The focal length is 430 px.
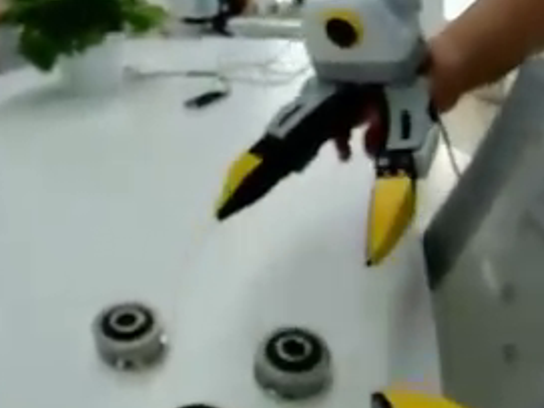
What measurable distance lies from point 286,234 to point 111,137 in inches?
13.29

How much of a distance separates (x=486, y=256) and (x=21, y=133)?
2.115 feet

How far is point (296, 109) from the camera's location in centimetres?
31.1

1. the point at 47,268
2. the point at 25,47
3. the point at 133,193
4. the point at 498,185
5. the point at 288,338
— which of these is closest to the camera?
the point at 288,338

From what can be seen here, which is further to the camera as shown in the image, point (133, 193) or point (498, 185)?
point (133, 193)

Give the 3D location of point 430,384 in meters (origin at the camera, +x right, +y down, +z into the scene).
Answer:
(0.097, 0.102, 0.223)

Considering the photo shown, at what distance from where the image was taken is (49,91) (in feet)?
2.847

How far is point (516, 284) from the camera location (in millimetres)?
267

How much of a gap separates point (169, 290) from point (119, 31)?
695mm

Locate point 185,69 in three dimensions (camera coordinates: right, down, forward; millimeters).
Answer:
(-213, -347, 1047)

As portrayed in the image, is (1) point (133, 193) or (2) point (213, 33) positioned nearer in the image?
(1) point (133, 193)

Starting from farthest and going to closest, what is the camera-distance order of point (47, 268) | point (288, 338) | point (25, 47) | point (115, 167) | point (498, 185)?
point (25, 47) → point (115, 167) → point (498, 185) → point (47, 268) → point (288, 338)

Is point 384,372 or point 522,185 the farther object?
point 522,185

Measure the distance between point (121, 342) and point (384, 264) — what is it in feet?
0.681

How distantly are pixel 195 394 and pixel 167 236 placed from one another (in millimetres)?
164

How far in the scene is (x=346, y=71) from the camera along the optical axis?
28.7 centimetres

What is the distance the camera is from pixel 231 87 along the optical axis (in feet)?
2.815

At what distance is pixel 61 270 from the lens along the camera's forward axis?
29.1cm

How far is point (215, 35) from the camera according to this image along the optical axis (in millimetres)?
2121

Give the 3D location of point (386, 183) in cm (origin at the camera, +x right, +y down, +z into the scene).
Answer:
(6.7, -1.1, 24.4)

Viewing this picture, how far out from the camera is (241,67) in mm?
1101

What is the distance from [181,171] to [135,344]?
10.92 inches

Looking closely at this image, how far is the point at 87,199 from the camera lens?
0.395 metres
